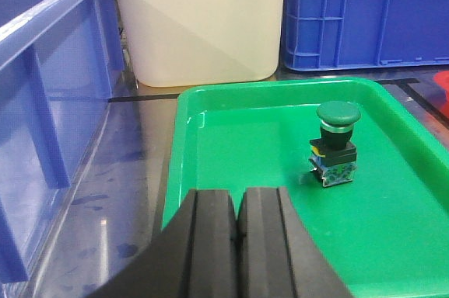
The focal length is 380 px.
If the green tray at pixel (405, 231) stays put, which way does the green button at pixel (335, 112) go to reach it, right or left? Right.
Toward the green button at pixel (335, 112) in the image: is the green tray at pixel (405, 231) moved up or down? Up.
Please say whether the green button at pixel (335, 112) is narrow enough for gripper fingers that open to 2 cm. Nope.
